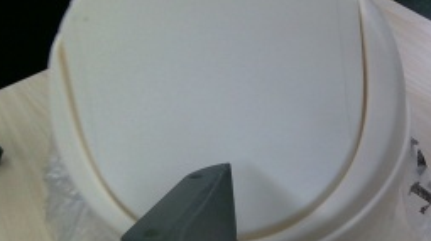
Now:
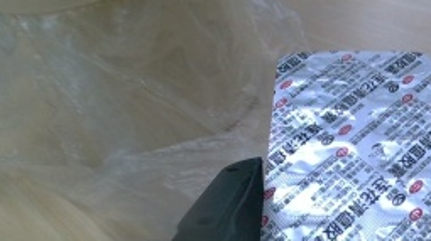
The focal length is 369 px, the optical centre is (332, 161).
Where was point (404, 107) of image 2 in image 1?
out of view
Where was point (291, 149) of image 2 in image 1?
moved
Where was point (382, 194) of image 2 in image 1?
out of view
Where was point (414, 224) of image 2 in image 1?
out of view
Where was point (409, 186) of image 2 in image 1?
out of view
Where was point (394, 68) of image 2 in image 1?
out of view
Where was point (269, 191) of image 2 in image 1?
moved
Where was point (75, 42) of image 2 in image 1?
out of view
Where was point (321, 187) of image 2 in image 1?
out of view
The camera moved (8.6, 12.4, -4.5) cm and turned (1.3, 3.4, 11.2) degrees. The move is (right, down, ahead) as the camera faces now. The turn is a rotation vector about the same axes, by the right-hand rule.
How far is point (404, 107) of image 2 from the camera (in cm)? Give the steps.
Match in image 1: out of view, so can't triangulate
Estimated depth ≈ 10.2 cm
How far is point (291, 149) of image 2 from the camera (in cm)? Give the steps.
Match in image 1: it moved, so can't triangulate
Estimated depth ≈ 9.5 cm
